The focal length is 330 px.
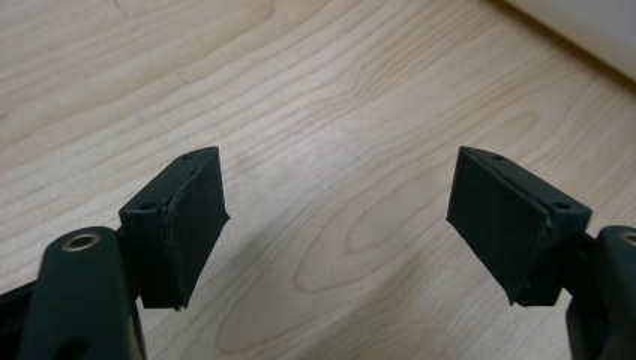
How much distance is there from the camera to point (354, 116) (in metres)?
0.144

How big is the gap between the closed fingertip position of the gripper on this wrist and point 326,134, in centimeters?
3.5

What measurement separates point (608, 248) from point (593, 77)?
14.2cm

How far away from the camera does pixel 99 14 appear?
6.55 inches

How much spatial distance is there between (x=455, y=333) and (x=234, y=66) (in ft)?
0.465

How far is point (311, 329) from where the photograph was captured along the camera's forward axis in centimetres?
10.6

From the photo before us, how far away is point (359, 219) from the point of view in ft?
0.404

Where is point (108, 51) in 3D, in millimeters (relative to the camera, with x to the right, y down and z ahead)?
(-100, -61, 154)

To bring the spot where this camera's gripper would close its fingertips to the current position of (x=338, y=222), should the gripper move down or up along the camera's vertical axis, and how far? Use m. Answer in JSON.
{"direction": "down", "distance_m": 0.021}

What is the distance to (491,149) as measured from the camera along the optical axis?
139 millimetres

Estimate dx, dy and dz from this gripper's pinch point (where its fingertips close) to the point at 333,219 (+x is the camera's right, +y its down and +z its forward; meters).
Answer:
(0.001, 0.020, 0.015)

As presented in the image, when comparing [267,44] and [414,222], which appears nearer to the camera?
[414,222]

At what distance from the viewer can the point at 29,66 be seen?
14.9 centimetres

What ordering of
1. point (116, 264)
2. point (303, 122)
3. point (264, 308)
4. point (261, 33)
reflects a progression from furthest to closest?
1. point (261, 33)
2. point (303, 122)
3. point (264, 308)
4. point (116, 264)

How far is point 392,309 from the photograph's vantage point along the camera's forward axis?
110 mm

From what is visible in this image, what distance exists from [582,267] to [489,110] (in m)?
0.098

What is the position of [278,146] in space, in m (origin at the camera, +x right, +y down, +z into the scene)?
(-0.017, -0.014, 0.136)

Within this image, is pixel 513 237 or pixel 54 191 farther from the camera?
pixel 54 191

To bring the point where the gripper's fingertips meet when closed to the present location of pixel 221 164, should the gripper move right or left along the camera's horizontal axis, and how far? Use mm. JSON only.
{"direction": "left", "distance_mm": 44}

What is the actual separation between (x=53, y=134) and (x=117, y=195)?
43 millimetres

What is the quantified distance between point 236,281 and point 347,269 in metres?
0.039

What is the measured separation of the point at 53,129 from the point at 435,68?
17.3 centimetres

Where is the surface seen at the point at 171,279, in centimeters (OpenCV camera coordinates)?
(-3.3, 2.2, 7.3)

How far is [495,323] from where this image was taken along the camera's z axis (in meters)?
0.109

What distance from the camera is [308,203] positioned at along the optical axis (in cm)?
12.5

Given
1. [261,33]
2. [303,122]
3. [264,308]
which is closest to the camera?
[264,308]
